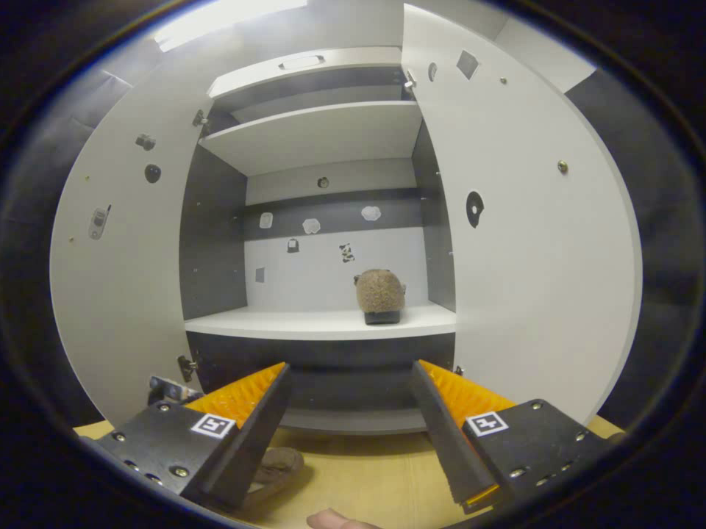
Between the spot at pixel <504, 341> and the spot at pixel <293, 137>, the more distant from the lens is the spot at pixel <293, 137>.
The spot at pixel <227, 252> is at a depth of 0.545m.
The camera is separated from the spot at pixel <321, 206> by 0.619m.
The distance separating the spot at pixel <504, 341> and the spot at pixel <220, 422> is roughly 0.217m.
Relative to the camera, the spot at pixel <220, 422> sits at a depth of 0.059m.
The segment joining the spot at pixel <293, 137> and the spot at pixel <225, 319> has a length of 0.483m.
